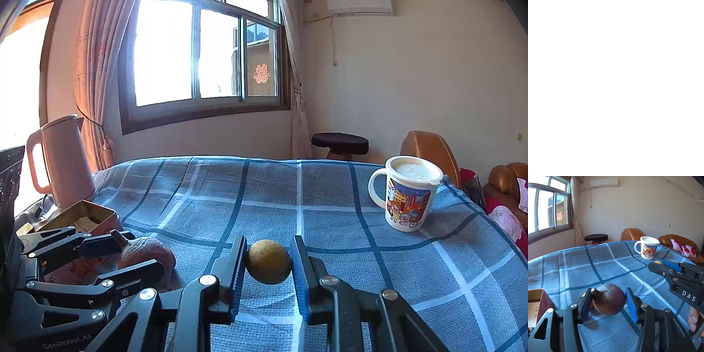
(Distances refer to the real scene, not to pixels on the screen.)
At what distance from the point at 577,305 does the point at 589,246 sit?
0.334 metres

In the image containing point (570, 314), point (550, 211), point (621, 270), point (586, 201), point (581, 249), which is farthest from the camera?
point (586, 201)

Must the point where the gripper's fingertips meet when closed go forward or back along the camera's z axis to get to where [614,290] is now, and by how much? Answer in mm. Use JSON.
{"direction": "back", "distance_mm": 21}

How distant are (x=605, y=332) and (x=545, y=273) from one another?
28.6 centimetres

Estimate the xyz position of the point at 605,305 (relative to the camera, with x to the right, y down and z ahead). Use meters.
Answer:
(-0.013, 0.053, 0.096)

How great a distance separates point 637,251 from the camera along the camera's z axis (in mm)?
418

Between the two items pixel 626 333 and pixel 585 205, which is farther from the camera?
pixel 585 205

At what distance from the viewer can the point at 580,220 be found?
2068 millimetres

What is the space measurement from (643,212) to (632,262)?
2.343 m

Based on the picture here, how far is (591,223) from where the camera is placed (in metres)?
2.150

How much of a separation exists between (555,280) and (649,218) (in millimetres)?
2630

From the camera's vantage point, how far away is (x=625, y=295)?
113 mm

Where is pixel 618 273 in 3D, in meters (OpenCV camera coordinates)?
(0.010, 0.032, 0.278)

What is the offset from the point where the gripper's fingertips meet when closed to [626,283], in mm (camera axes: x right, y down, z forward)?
(41, 15, 107)

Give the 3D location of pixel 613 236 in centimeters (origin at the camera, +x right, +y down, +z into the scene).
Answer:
(-5.3, -80.4, 236.6)

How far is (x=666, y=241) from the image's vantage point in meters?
2.001

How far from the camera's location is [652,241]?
0.378 metres

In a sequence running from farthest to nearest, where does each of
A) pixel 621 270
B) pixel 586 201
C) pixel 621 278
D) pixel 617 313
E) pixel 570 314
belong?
1. pixel 586 201
2. pixel 621 270
3. pixel 621 278
4. pixel 617 313
5. pixel 570 314

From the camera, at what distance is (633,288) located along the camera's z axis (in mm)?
219

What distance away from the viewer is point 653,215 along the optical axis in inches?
78.90

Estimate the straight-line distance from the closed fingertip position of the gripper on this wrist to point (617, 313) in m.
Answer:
0.067

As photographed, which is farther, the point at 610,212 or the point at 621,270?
the point at 610,212

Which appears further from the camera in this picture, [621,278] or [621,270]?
[621,270]

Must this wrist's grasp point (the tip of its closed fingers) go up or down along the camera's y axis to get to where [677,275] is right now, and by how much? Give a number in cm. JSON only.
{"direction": "up", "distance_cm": 2.8}

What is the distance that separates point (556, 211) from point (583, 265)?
5.781ft

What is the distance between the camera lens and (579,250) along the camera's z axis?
332 millimetres

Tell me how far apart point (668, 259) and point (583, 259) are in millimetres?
398
